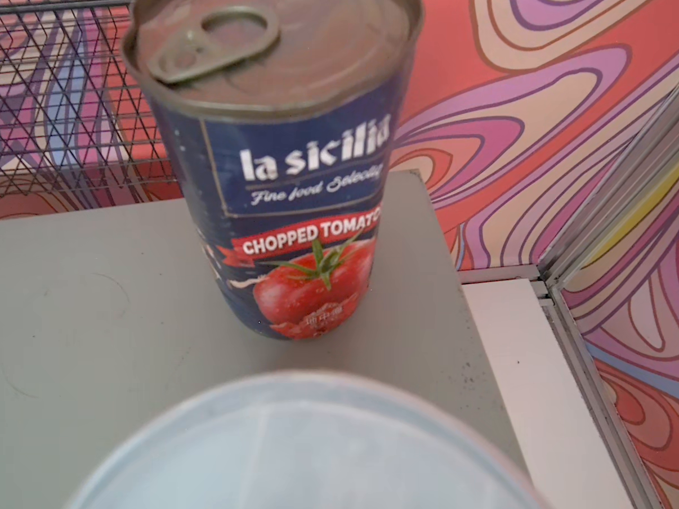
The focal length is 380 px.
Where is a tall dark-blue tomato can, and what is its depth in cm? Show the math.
Pixel: (285, 185)
Endpoints: (151, 109), (389, 158)
Span in the image = √((389 − 151)² + (158 − 109)²) = 243 px
Actual span ≈ 5.8 cm
Depth = focal length × actual span / span in the image = 380 × 5.8 / 243 = 9.1 cm
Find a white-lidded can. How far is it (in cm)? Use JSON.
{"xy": [298, 507], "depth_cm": 8.3}
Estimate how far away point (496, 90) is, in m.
0.376
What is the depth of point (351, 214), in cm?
11.0
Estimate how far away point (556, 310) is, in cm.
59.1
